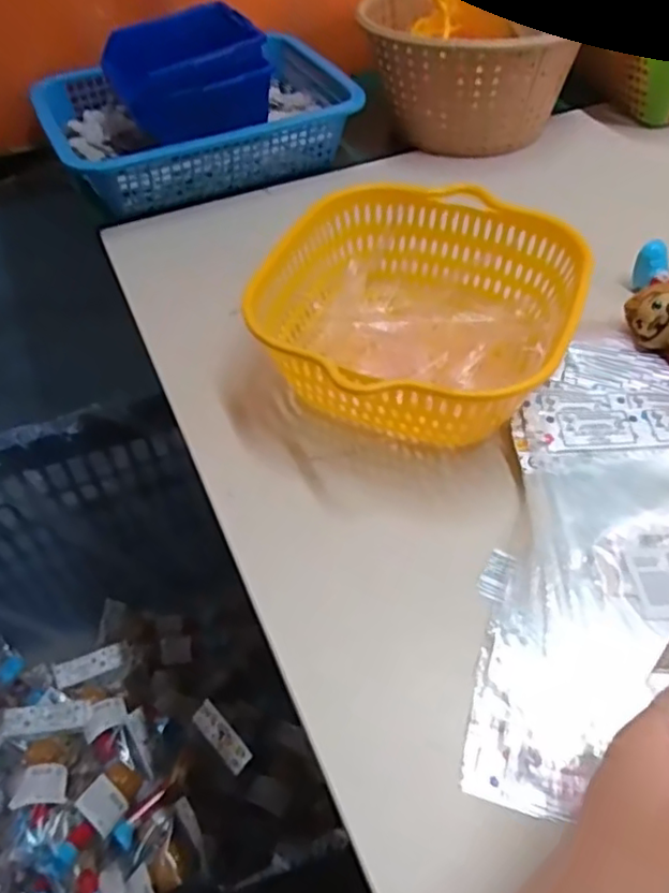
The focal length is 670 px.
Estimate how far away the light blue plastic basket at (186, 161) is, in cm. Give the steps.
Edges: (55, 155), (360, 87)
Actual size ≈ 31.5 cm
Size in the image = √((360 - 55)² + (155 - 87)²) = 312 px
Depth = focal length × actual size / size in the image = 670 × 31.5 / 312 = 67.6 cm
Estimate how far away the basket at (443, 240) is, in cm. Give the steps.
Edges: (241, 303), (585, 303)
Actual size ≈ 23.1 cm
Size in the image = 585 - 241 = 344 px
Depth = focal length × actual size / size in the image = 670 × 23.1 / 344 = 45.0 cm
